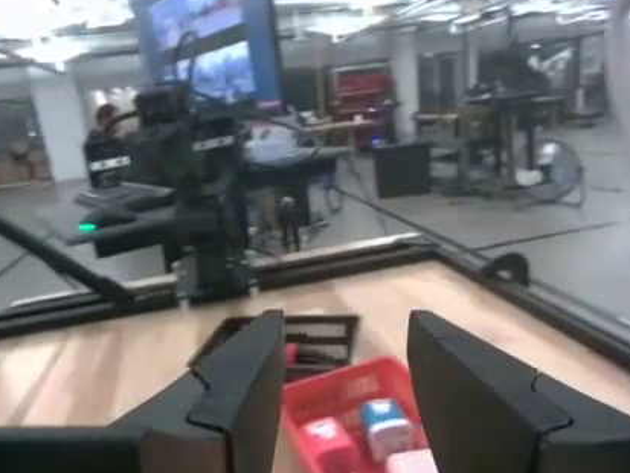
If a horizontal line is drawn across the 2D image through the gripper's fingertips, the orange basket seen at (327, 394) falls below it.
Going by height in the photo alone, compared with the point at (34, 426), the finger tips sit higher.
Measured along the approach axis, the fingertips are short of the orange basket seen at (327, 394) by 25.0 centimetres.
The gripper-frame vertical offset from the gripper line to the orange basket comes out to 21.1 centimetres down.
